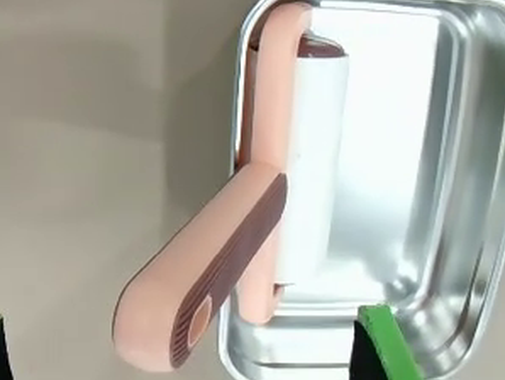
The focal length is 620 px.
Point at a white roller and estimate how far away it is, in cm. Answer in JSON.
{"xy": [321, 73], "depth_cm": 23.1}
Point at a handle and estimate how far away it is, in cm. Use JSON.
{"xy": [166, 306], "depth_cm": 14.3}
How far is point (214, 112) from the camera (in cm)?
28.7
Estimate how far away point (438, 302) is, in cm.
29.6
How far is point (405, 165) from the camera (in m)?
0.292
